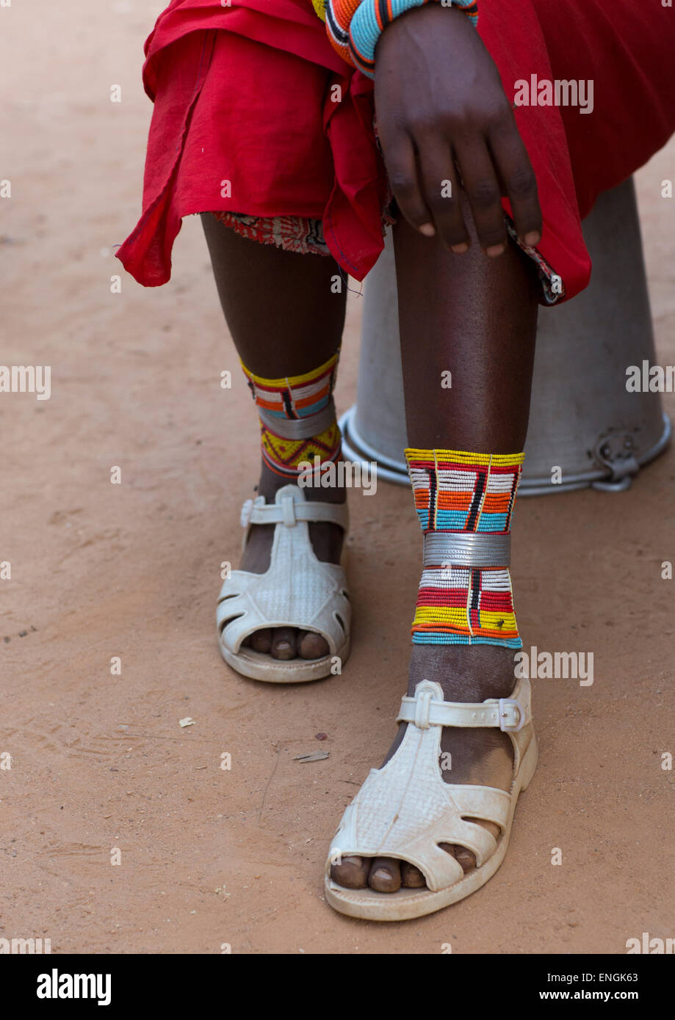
Question: What is the depth value of the sandal sole at (x=427, y=897)? Report lengths in centimetres.
Answer: Roughly 113 centimeters.

Question: I want to know how far the white sandal at (x=432, y=808) is from the camera. Report lengths in centimetres.
Answer: Roughly 116 centimeters.

Question: What distance is there between the metal bucket at (x=560, y=381) and the white sandal at (x=432, y=808)? Report lengths in centimetres.
Answer: Roughly 61 centimeters.

